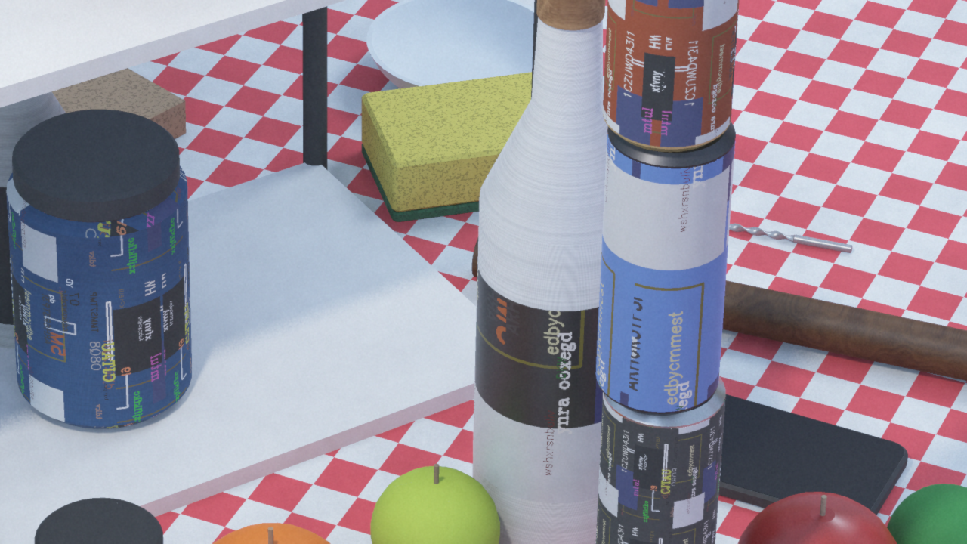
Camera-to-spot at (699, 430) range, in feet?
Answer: 5.6ft.
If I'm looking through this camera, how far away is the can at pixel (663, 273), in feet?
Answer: 5.4ft.
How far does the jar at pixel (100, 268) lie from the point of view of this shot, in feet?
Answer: 6.2ft.
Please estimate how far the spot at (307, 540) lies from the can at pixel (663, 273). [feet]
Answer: 0.8ft.
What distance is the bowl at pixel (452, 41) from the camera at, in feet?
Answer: 7.4ft.
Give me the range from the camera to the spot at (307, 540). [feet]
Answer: 5.9ft.
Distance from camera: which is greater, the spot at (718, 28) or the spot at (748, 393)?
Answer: The spot at (748, 393).
